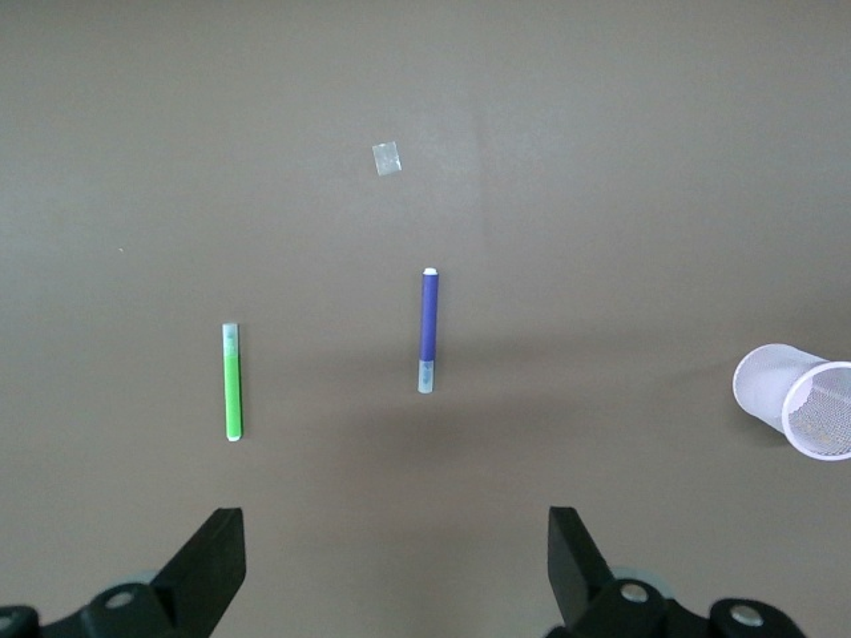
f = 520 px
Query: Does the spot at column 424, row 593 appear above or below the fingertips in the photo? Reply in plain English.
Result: In the photo, the spot at column 424, row 593 is below the fingertips.
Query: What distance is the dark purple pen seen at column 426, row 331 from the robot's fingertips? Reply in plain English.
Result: Measured at the fingertips, my distance to the dark purple pen seen at column 426, row 331 is 38 centimeters.
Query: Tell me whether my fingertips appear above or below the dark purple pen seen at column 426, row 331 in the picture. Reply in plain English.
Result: In the picture, the fingertips are below the dark purple pen seen at column 426, row 331.
